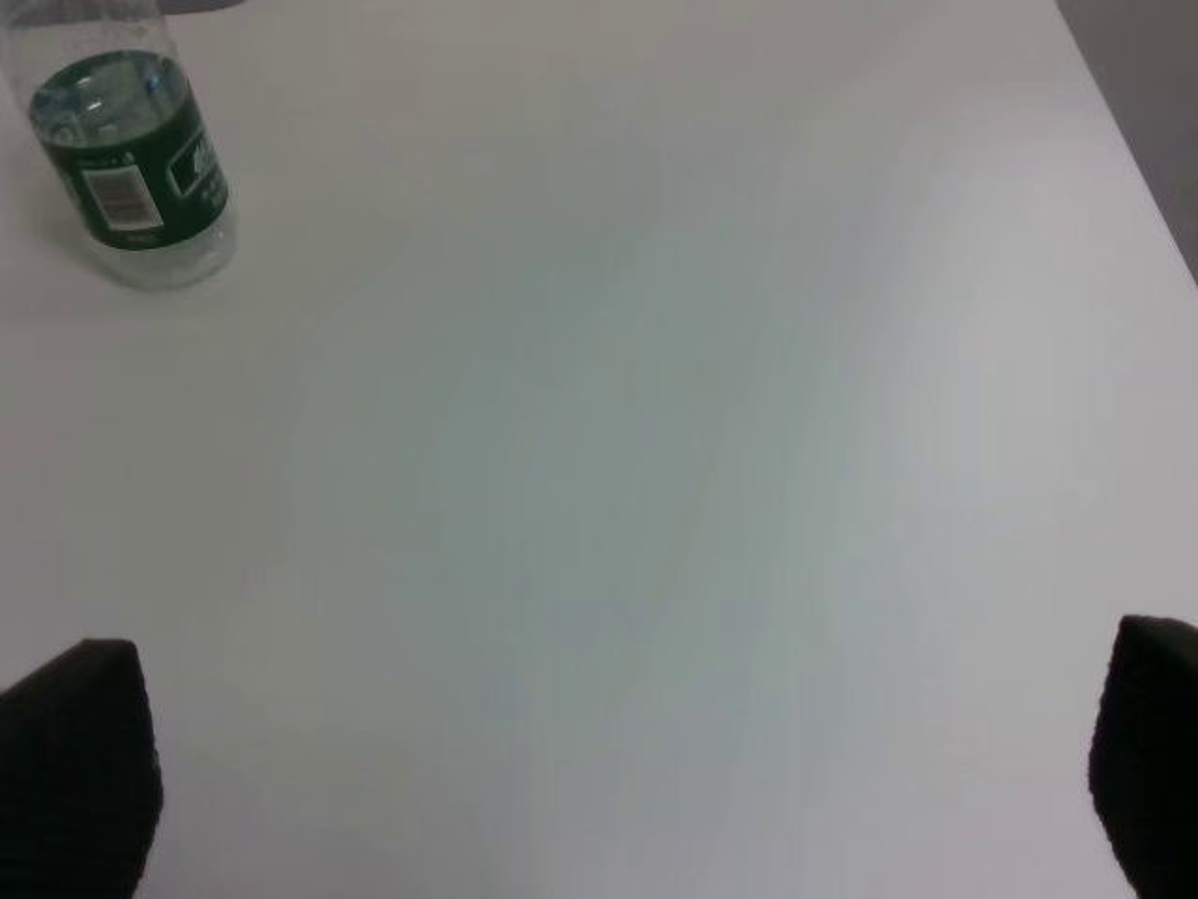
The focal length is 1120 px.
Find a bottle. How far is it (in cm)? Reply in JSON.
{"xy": [126, 169], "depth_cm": 40.3}
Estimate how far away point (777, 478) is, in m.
0.386
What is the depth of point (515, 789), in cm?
32.2
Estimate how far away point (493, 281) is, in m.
0.449
